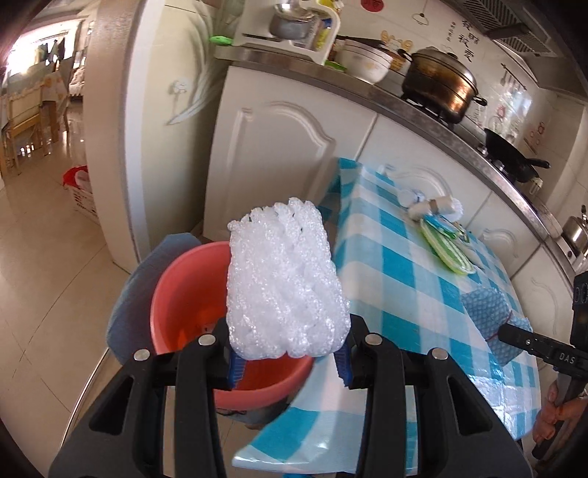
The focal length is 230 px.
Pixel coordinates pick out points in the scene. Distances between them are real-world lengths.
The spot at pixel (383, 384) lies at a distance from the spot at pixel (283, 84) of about 589 mm.
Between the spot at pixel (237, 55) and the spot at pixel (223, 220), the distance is 543 mm.
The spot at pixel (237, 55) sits 409 mm from the camera.
